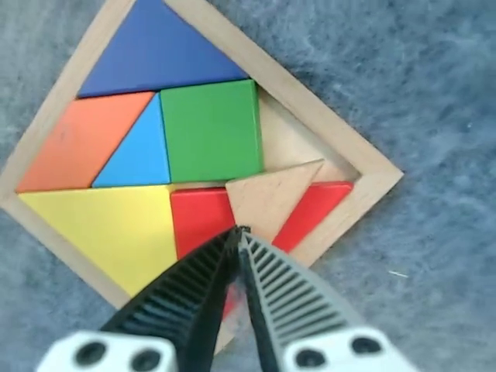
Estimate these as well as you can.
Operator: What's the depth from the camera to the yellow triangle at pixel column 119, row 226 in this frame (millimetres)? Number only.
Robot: 144
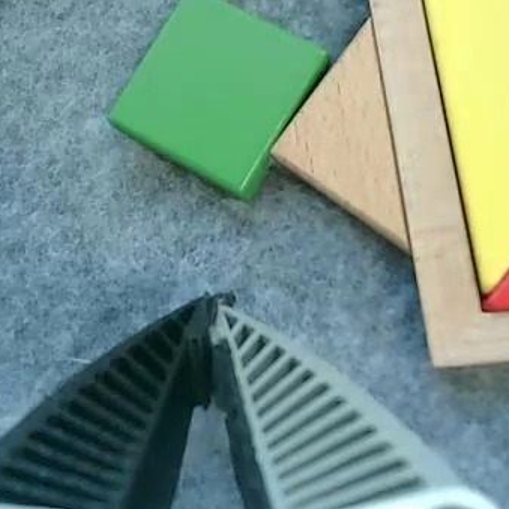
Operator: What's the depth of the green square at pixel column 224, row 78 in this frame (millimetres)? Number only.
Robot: 145
